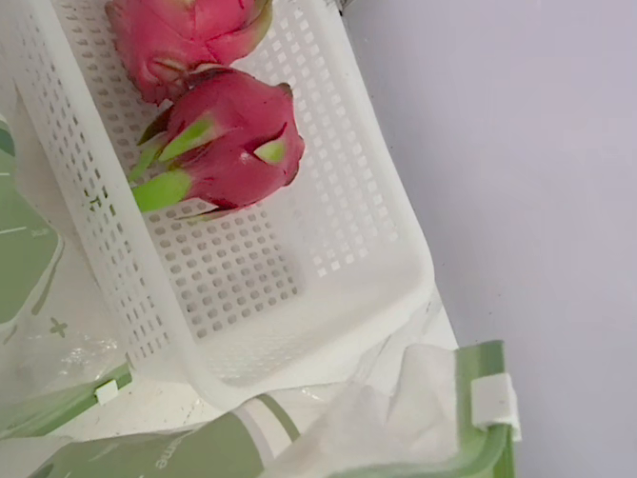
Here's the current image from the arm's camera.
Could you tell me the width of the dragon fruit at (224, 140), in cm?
The dragon fruit at (224, 140): about 11.0 cm.
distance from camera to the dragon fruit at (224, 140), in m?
The dragon fruit at (224, 140) sits about 0.426 m away.
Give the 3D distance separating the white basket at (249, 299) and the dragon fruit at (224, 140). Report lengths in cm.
Roughly 13.1 cm in a straight line.
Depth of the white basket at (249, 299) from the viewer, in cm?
I'd say 50.9 cm.
